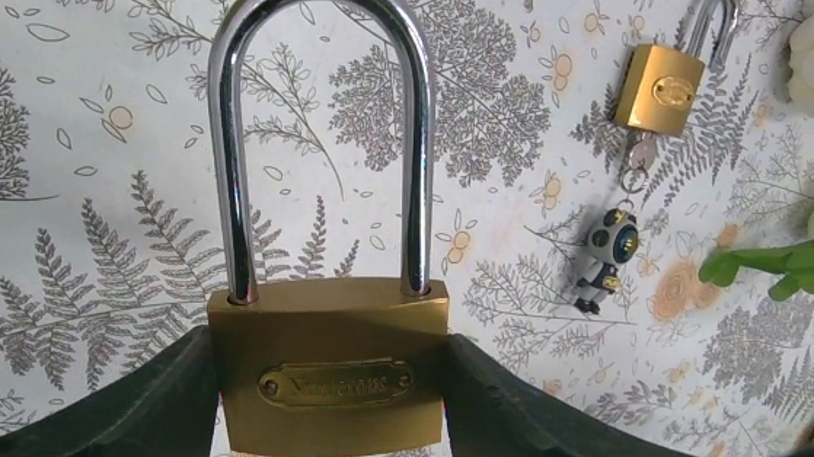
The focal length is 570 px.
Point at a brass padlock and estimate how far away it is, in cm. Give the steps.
Pixel: (329, 363)
Opposite edges: (222, 211), (430, 211)
Span in the image = 430 − 222 = 208 px
Physical span ≈ 4.6 cm
Depth = focal length × physical span / span in the image = 570 × 4.6 / 208 = 12.6 cm
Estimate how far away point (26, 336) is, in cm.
20.0
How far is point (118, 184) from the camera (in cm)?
19.7
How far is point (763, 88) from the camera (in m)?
0.349
